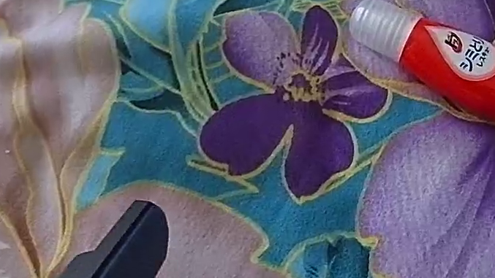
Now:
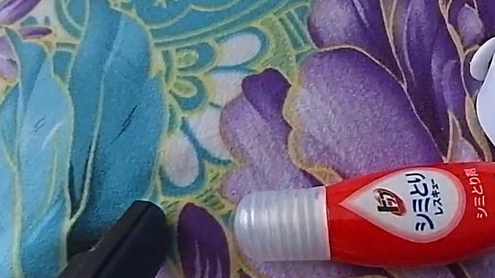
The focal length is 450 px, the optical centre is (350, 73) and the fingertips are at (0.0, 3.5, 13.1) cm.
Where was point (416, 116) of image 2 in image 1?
[484, 1]
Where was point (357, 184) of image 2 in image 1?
[435, 23]
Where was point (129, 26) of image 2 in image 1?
out of view
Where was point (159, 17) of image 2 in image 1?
out of view
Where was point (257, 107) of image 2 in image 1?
out of view
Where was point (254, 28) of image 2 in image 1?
out of view
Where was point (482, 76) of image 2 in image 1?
out of view
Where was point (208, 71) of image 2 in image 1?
out of view
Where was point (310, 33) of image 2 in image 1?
out of view
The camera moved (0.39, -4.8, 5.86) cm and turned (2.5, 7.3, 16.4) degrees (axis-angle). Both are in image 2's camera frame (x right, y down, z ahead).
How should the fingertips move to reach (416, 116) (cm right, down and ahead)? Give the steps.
In image 1: (484, 1)
Lens distortion: small
Corrected for the turn = (484, 1) rotated by (-2.5, -7.3, -16.4) degrees = (402, -3)
Shift in y = -3 - 116 = -119 px
Pixels from centre = -3 - 73 = -76 px
Depth = (focal length * move down - pixels from centre * move ahead) / shift = (450 * (-4.8) - (-76) * 5.86) / (-119) = (-2160 - (-445.36)) / (-119) = -1714.64 / (-119) = 14.4 cm
Right of the camera = (x - centre x) * depth / focal length = (416 - 350) * 14.4 / 450 = 2.1 cm
Down from the camera = (y - centre y) * depth / focal length = (116 - 73) * 14.4 / 450 = 1.4 cm
From the fingertips = (right, down, depth) - fingertips = (2.1, 1.4, 14.4) - (0.0, 3.5, 13.1) = (2.1, -2.1, 1.3) cm
If I closed now, would that point be between the fingertips? no
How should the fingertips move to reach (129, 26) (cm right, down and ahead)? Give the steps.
In image 1: out of view, so can't triangulate
Depth by eye ~ 15.4 cm
Right of the camera ~ -8.3 cm
Down from the camera ~ -1.8 cm
From the fingertips = (right, down, depth) - fingertips = (-8.3, -1.8, 15.4) - (0.0, 3.5, 13.1) = (-8.3, -5.3, 2.3) cm
If I closed now, would that point be between the fingertips? no
